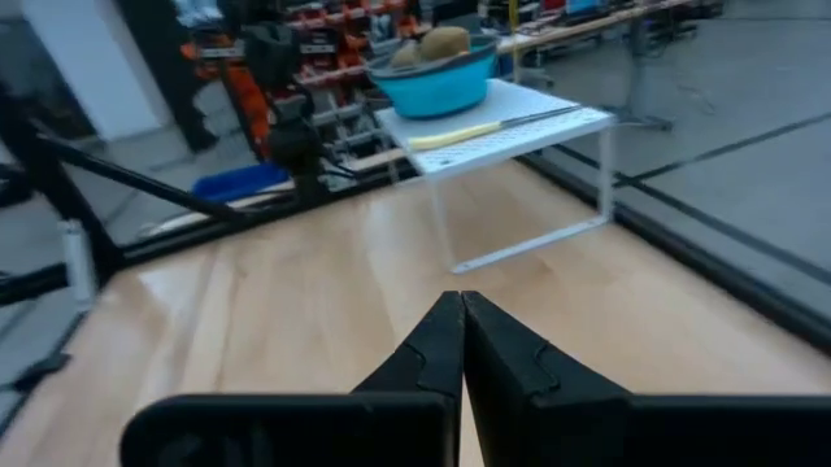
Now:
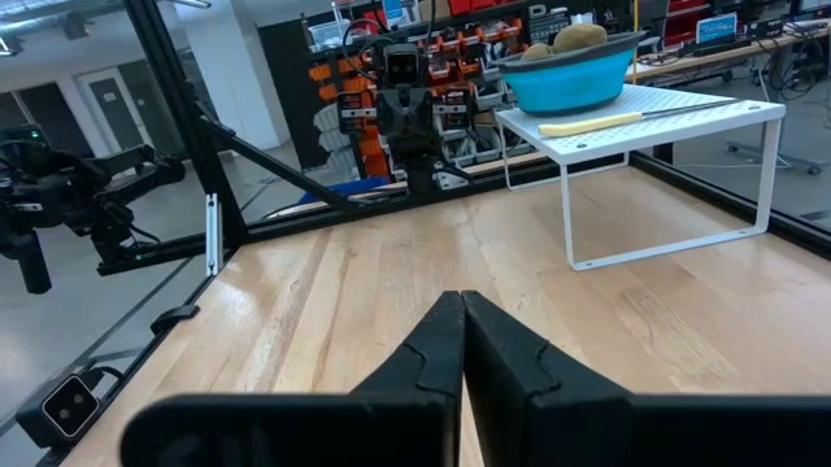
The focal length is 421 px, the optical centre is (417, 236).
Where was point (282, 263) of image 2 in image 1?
[165, 290]
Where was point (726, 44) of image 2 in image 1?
[591, 15]
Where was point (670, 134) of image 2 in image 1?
[522, 146]
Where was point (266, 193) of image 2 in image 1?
hidden
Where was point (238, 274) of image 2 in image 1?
[116, 307]
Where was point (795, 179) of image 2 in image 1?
[653, 136]
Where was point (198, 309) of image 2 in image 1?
[69, 358]
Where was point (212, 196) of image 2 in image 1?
[70, 222]
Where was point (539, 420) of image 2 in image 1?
on the gripper
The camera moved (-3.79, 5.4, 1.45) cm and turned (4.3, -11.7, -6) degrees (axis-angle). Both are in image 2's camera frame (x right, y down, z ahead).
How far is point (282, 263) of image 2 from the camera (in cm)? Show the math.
Same point in image 1: (165, 290)
Lens distortion: small
Without the rotation = (165, 290) rotated by (-4.3, 11.7, 6) degrees = (263, 296)
Shift in y = 296 − 263 = 33 px
Pixels from centre = 296 − 236 = 60 px
Depth = (focal length × move down − pixels from centre × move ahead) / shift = (421 × 5.4 − 60 × 1.45) / 33 = (2273.4 − 87) / 33 = 2186.4 / 33 = 66.3 cm
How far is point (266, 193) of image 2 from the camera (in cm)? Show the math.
Same point in image 1: hidden, so can't triangulate
Depth by eye ≈ 387.6 cm
